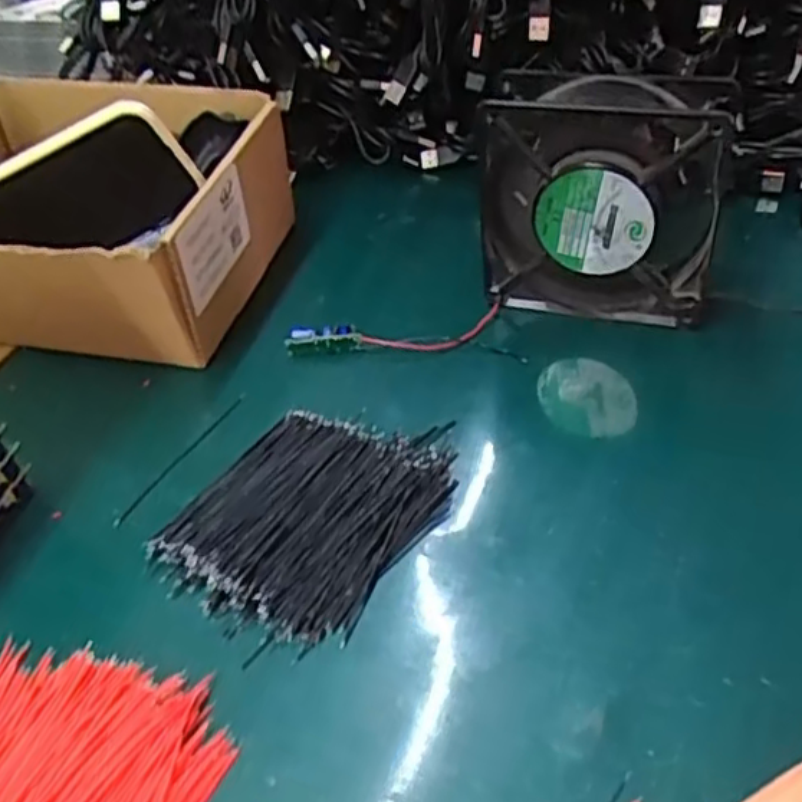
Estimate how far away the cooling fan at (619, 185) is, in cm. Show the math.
Opposite edges: (478, 201), (721, 201)
Actual size ≈ 12.7 cm
Size in pixels = 721 - 478 = 243 px
Focal length ≈ 830 px
Distance from the camera = focal length × actual size / size in pixels = 830 × 12.7 / 243 = 43.4 cm
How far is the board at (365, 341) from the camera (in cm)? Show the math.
Opposite edges: (285, 346), (497, 317)
Actual size ≈ 12.1 cm
Size in pixels = √((497 - 285)² + (346 - 317)²) = 214 px
Distance from the camera = focal length × actual size / size in pixels = 830 × 12.1 / 214 = 46.9 cm
